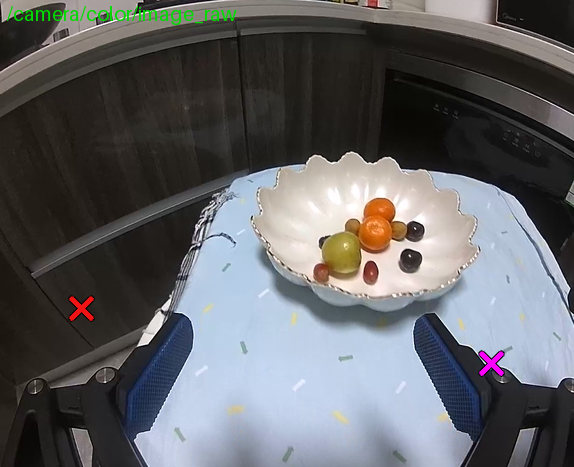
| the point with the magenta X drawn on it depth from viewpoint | 8.9 inches |
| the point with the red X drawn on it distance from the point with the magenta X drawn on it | 31.7 inches |
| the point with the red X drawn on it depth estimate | 22.1 inches |
